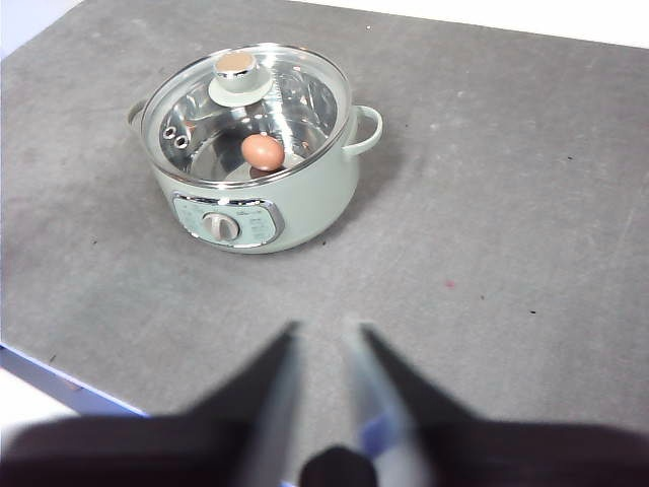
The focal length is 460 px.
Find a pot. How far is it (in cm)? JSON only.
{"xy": [287, 93], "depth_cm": 56.4}
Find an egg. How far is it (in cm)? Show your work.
Pixel: (262, 151)
Edge pixels: (241, 152), (283, 152)
Size in the image = 283 - 241 = 42 px
True size ≈ 4.8 cm
Depth = focal length * true size / size in the image = 460 * 4.8 / 42 = 52.6 cm
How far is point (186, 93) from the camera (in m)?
0.531
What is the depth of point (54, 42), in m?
0.880
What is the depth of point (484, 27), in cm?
78.5
